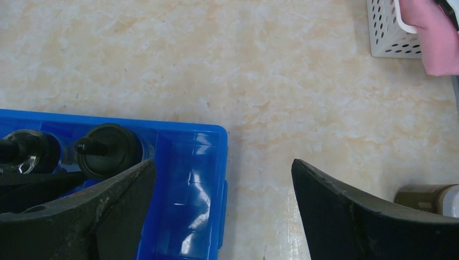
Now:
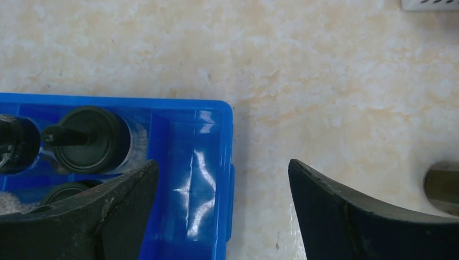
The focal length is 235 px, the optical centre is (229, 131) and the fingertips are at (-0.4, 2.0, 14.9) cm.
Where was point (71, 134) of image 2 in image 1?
[97, 145]
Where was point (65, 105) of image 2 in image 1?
[82, 123]
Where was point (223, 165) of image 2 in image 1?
[218, 181]
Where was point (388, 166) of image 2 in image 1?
[363, 187]
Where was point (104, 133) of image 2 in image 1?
[123, 146]
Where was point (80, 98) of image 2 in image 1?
[93, 118]
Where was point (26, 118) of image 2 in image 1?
[50, 133]
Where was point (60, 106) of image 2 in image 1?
[77, 124]
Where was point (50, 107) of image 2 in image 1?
[68, 125]
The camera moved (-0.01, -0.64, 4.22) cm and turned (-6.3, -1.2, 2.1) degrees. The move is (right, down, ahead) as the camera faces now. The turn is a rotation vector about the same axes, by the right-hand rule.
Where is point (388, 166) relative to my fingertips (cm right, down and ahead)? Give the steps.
Match in image 1: (363, 187)
Lens distortion: small
Corrected for the turn = (363, 187) rotated by (6.3, 1.2, -2.1) degrees = (368, 156)
Parallax in x = 368 - 388 = -20 px
Pixels from centre = 368 - 229 = 139 px
Depth = (focal length · move right - pixels from centre · move ahead) / parallax = (235 · (-0.01) - 139 · 4.22) / (-20) = (-2.35 - 586.58) / (-20) = -588.93 / (-20) = 29.4 cm
Right of the camera ≈ 20.2 cm
Down from the camera ≈ 4.4 cm
Offset = (right, down, depth) - fingertips = (20.2, 4.4, 29.4) - (-0.4, 2.0, 14.9) = (20.6, 2.4, 14.5) cm
If I closed now, would that point be between the fingertips? no
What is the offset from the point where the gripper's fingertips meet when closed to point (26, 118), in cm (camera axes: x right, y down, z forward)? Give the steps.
Match in image 1: (50, 133)
Lens distortion: small
Corrected for the turn = (50, 133) rotated by (6.3, 1.2, -2.1) degrees = (57, 114)
Parallax in x = 57 - 26 = 31 px
Pixels from centre = 57 - 229 = -172 px
Depth = (focal length · move right - pixels from centre · move ahead) / parallax = (235 · (-0.01) - (-172) · 4.22) / 31 = (-2.35 - (-725.84)) / 31 = 723.49 / 31 = 23.3 cm
Right of the camera ≈ -20.4 cm
Down from the camera ≈ -1.3 cm
Offset = (right, down, depth) - fingertips = (-20.4, -1.3, 23.3) - (-0.4, 2.0, 14.9) = (-20.0, -3.3, 8.4) cm
If I closed now, would that point be between the fingertips? no
